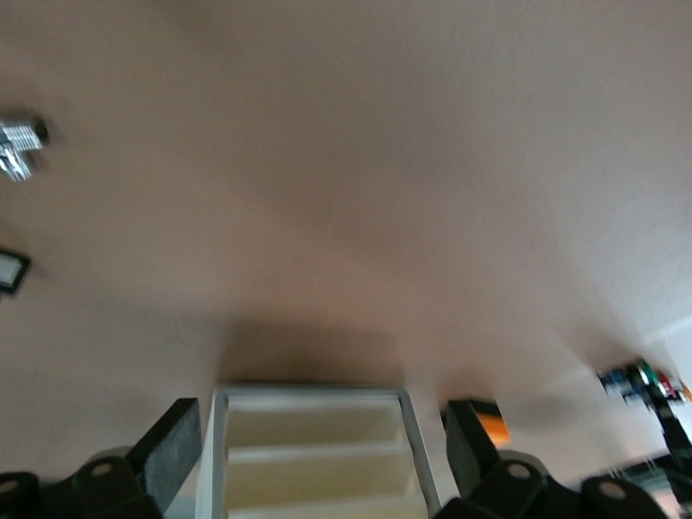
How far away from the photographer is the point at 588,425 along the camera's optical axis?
0.909 meters

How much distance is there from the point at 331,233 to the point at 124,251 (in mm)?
181

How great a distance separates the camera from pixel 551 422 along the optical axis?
856mm

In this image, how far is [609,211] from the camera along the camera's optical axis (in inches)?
16.22

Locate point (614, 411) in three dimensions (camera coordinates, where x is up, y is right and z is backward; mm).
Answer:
(-307, 553, -865)

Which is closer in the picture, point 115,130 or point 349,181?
point 115,130

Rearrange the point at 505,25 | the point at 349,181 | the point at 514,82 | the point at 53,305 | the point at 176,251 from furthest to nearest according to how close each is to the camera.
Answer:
the point at 53,305 → the point at 176,251 → the point at 349,181 → the point at 514,82 → the point at 505,25

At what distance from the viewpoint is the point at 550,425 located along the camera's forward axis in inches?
34.34

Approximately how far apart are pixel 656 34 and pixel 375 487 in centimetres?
56.0

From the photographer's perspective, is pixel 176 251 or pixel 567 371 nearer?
pixel 176 251

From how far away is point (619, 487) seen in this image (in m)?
0.095

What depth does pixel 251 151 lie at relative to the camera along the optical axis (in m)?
0.310

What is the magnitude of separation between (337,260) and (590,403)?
0.686 m

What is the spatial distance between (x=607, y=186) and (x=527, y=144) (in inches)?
4.28

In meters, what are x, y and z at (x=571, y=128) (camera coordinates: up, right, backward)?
(0.109, 0.178, -0.333)

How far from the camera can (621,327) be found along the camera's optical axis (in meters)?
0.595

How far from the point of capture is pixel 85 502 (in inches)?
3.65
